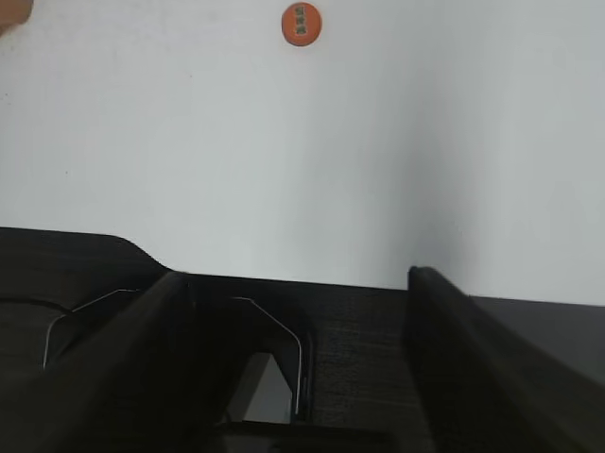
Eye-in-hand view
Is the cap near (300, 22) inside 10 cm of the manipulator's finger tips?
No.
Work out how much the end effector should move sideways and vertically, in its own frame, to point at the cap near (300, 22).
Right 0.5 cm; up 5.7 cm.
